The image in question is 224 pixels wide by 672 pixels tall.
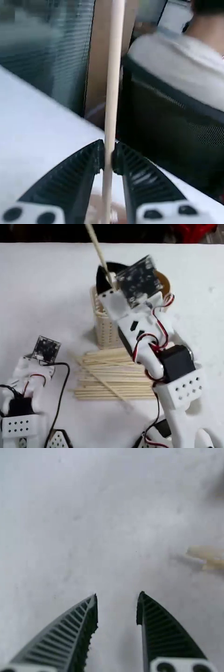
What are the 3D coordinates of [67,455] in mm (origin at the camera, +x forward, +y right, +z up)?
(237, -49, 117)

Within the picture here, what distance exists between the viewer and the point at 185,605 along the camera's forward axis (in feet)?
0.47

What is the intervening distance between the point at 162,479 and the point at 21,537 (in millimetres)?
150

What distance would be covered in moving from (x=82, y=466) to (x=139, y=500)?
0.273 feet

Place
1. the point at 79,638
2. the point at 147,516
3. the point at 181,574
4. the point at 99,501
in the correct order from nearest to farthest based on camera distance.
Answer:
the point at 79,638, the point at 181,574, the point at 147,516, the point at 99,501

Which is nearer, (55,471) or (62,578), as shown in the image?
(62,578)

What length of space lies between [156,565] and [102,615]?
5.6 centimetres

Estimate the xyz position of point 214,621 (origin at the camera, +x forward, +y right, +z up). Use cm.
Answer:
(13.4, 6.4, -3.9)

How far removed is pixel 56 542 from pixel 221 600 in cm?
14.5

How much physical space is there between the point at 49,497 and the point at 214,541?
0.17m

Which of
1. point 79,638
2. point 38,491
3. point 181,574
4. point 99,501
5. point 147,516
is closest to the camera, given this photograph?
point 79,638

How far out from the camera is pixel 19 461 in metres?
0.27

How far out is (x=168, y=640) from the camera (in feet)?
0.29

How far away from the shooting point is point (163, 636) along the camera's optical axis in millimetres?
91

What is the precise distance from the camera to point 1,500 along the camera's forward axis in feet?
0.84

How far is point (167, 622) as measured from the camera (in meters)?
0.10

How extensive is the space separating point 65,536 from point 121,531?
56mm

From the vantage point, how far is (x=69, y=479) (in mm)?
224

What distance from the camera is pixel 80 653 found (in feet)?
0.30

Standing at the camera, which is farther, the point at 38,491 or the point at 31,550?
the point at 38,491

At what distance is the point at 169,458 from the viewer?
7.32 inches

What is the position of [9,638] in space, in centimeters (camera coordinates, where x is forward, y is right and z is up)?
(18.5, -9.0, -6.9)

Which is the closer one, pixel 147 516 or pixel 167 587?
pixel 167 587
